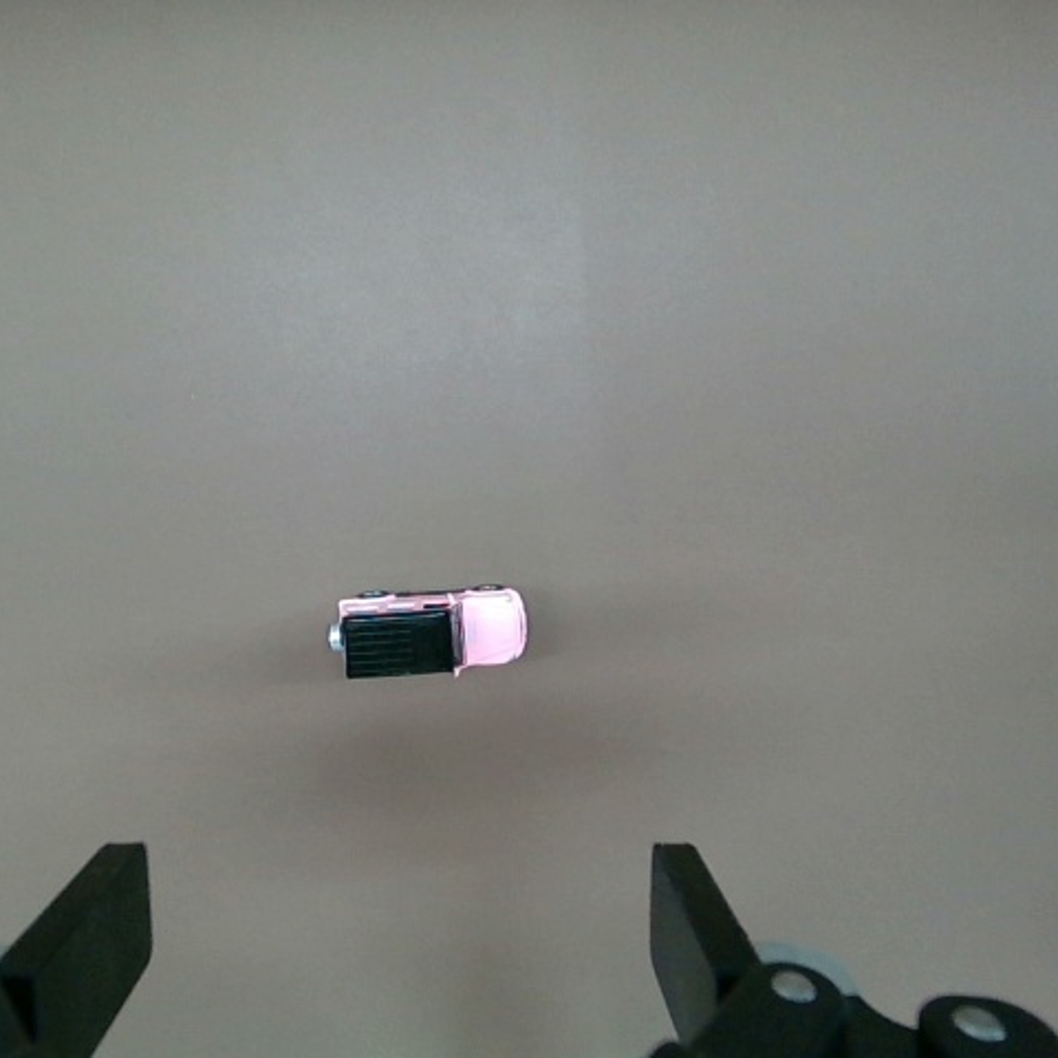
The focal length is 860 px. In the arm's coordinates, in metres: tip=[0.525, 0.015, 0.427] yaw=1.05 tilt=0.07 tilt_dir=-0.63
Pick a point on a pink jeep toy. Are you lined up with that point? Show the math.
Pink jeep toy: pixel (433, 635)
Where the gripper would land: (446, 530)
Offset right in the picture ≈ -0.009 m
Offset up in the picture ≈ -0.063 m
Picture right, in the arm's axes = (cos(yaw), sin(yaw)) = (cos(1.05), sin(1.05)) = (0.498, 0.867)
Picture up, in the arm's axes = (-sin(yaw), cos(yaw)) = (-0.867, 0.498)
Move = offset right * picture right + offset up * picture up = -0.009 * (0.498, 0.867) + (-0.063) * (-0.867, 0.498) = (0.050, -0.039) m
Goal = tip + move = (0.525, 0.015) + (0.050, -0.039) = (0.575, -0.024) m
Length of the move = sqrt(0.050^2 + (-0.039)^2) = 0.063 m
Lined up (within 0.02 m)? 0.063 >= 0.02, so no
